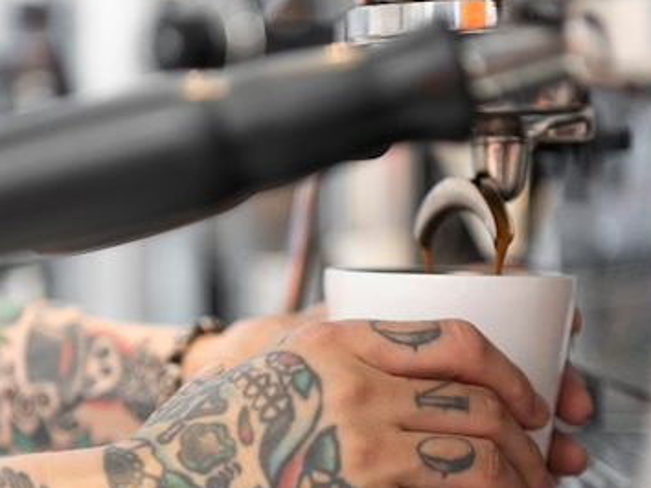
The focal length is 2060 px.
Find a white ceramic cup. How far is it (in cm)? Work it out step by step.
Pixel: (477, 302)
Opposite edges: (326, 273), (567, 339)
Apparent size = sqrt((567 - 326)^2 + (339 - 273)^2) = 250 px
Real size: about 8.3 cm
Depth = focal length * real size / apparent size = 2060 * 8.3 / 250 = 68.4 cm
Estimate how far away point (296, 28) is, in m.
0.97
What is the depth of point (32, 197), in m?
0.48
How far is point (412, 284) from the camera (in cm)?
68.3
